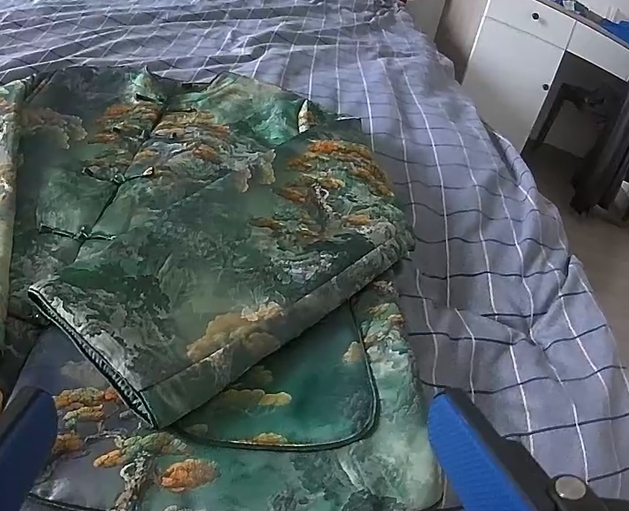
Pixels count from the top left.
(1) Determine whether the bed at pixel x=510, y=217 is positioned farther from the camera than pixel x=75, y=316.
Solution: Yes
(2) Is the distance from the camera to pixel x=304, y=388 smaller than the distance from the camera to pixel x=133, y=394?
Solution: No
(3) Am I right that pixel x=141, y=255 is closer to the camera than pixel x=527, y=75, or not?
Solution: Yes
(4) pixel x=500, y=171 or pixel x=77, y=177 nearer to camera
Solution: pixel x=77, y=177
